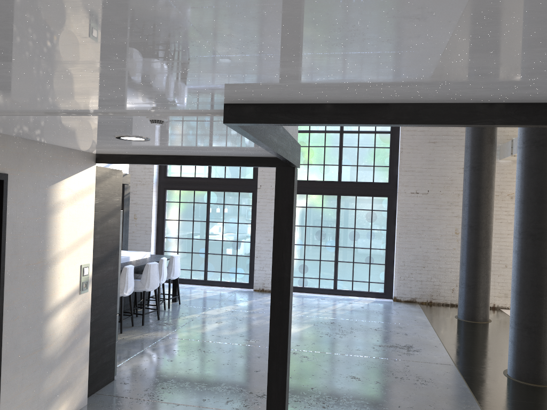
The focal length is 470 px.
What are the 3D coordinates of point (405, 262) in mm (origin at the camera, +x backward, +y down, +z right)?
(-9912, 1048, 2767)

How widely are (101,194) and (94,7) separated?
12.2 ft

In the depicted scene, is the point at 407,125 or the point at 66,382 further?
the point at 66,382

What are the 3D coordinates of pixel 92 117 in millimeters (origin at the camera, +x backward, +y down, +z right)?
(-2444, -488, -936)

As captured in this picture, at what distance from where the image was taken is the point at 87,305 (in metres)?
4.25

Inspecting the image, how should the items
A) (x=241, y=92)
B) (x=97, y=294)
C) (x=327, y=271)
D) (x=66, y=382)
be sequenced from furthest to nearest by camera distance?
1. (x=327, y=271)
2. (x=97, y=294)
3. (x=66, y=382)
4. (x=241, y=92)

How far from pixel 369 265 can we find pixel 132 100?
352 inches

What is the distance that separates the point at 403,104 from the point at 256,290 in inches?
353

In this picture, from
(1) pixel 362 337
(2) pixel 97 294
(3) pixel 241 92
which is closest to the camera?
(3) pixel 241 92

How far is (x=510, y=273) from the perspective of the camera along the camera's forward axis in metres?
9.53

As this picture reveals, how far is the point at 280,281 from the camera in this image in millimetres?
3840

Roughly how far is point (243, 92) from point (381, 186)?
8.83 m

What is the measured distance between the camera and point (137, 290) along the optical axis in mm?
7193

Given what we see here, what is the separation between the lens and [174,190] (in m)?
11.2

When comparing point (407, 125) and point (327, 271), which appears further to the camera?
point (327, 271)

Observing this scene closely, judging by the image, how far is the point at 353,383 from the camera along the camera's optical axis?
16.8ft

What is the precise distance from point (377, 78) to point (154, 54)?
697mm

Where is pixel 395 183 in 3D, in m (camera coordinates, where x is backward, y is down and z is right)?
(-10.20, -0.62, 2.62)

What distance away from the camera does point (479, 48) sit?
3.99ft

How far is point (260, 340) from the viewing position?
21.7 feet

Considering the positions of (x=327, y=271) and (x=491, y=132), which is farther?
(x=327, y=271)

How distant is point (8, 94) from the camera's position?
1.97 metres

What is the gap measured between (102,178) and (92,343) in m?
1.57
